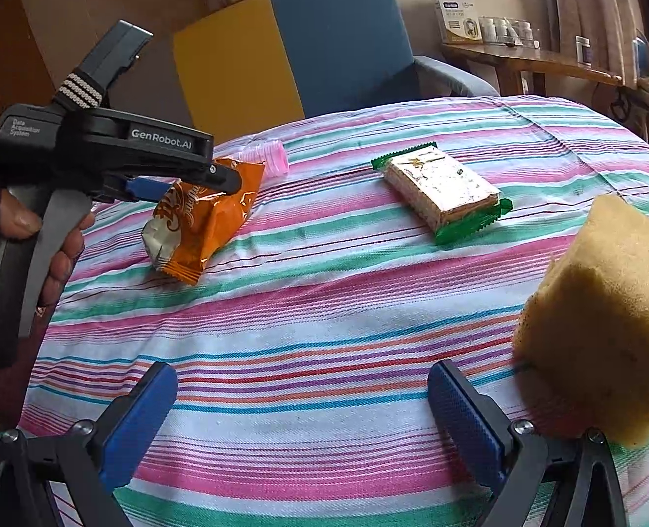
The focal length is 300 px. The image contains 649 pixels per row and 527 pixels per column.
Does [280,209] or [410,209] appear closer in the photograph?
[410,209]

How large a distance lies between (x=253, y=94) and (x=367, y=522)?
988 mm

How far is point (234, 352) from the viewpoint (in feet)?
0.456

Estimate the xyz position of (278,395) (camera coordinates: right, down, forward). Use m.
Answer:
(-0.019, 0.055, 0.116)

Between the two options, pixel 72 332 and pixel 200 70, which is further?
pixel 200 70

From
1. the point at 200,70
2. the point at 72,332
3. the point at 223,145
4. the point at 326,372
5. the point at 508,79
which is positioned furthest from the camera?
the point at 200,70

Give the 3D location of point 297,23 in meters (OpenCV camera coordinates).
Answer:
(-0.064, -0.720, 0.686)

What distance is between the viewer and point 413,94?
2.528 ft

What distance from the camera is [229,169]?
0.197 meters

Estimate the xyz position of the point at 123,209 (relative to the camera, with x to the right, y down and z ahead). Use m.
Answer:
(-0.281, -0.079, 0.352)

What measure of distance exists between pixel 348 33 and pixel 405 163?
771 millimetres

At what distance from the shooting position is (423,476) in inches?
3.11

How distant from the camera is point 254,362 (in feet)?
0.432

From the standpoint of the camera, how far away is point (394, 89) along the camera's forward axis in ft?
2.526

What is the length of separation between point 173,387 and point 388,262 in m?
0.123

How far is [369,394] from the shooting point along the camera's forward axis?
10.9cm

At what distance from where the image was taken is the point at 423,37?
33.65 inches

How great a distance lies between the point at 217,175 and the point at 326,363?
137 millimetres

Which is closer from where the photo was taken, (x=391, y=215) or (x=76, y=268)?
(x=391, y=215)

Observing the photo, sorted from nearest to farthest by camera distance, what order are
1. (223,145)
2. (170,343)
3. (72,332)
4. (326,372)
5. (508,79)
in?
(326,372), (170,343), (72,332), (223,145), (508,79)

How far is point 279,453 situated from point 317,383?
1.31 inches

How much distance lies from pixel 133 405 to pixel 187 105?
40.97 inches

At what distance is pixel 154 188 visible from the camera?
0.215 meters
